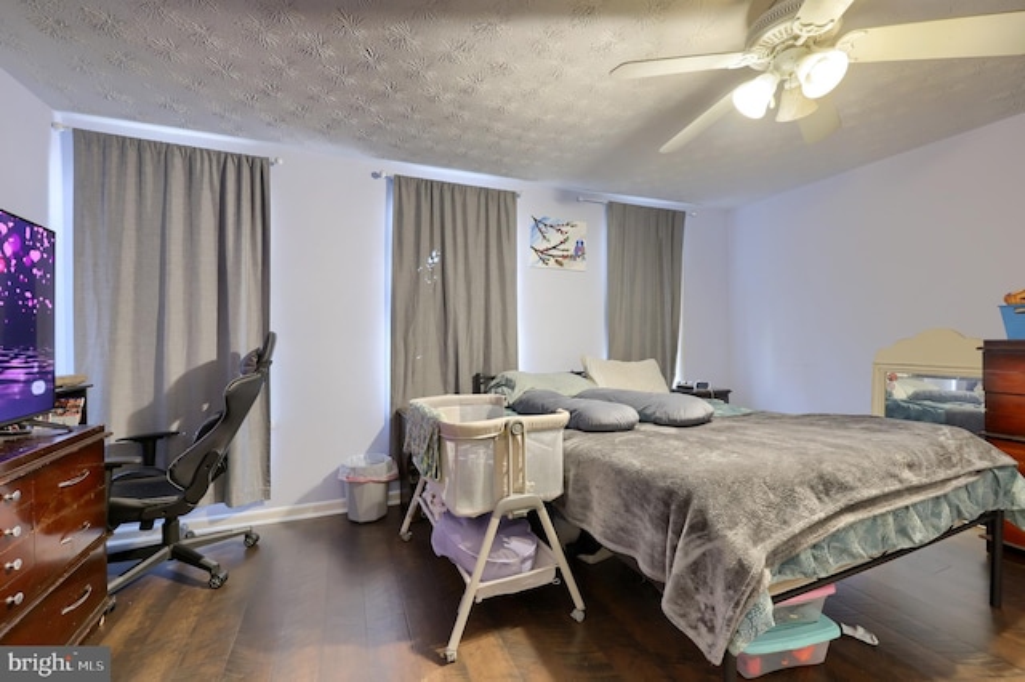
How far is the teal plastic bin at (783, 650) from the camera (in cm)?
147.2
